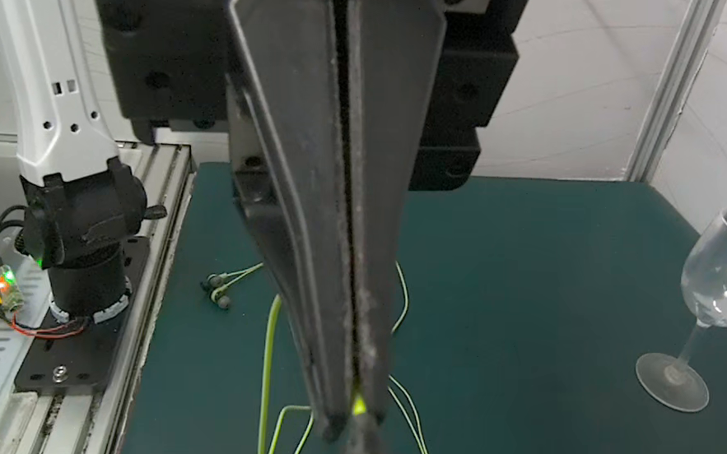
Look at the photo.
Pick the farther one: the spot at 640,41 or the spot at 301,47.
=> spot at 640,41
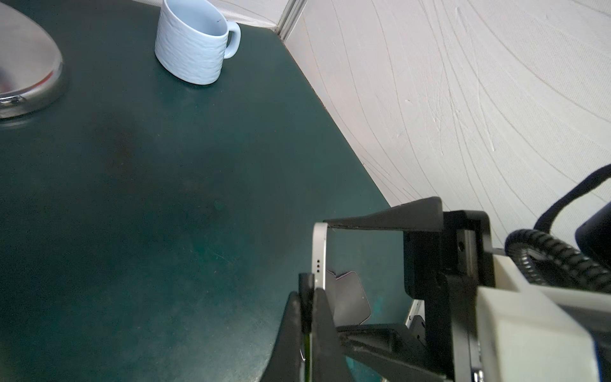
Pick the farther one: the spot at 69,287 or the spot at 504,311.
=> spot at 69,287
